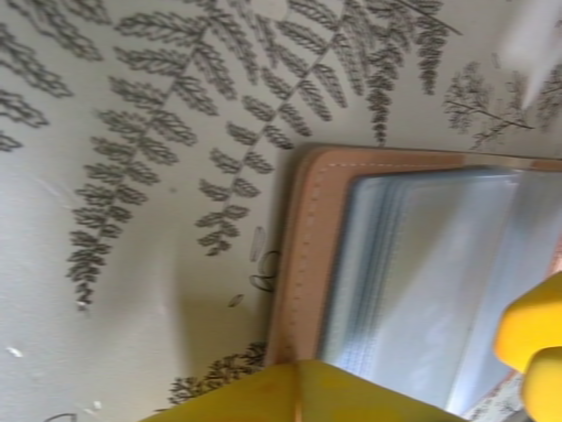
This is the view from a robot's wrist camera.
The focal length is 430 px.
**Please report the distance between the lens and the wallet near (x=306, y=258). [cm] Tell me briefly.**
Roughly 8.4 cm from the viewpoint.

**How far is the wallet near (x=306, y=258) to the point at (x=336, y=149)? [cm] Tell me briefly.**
approx 2.2 cm

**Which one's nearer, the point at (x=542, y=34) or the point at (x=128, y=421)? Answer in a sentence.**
The point at (x=128, y=421) sits closer.

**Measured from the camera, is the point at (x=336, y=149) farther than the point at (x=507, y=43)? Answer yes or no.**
No.

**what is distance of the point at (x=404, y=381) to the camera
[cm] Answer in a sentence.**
That's 12.2 cm.

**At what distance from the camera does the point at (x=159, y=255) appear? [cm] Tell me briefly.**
6.9 cm or so.

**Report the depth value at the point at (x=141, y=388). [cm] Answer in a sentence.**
The point at (x=141, y=388) sits about 7.5 cm away.

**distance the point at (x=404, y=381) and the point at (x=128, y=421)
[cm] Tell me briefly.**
Estimated: 7.9 cm.

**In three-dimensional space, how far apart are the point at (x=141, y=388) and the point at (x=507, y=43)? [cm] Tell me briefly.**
Around 12.5 cm, point to point.

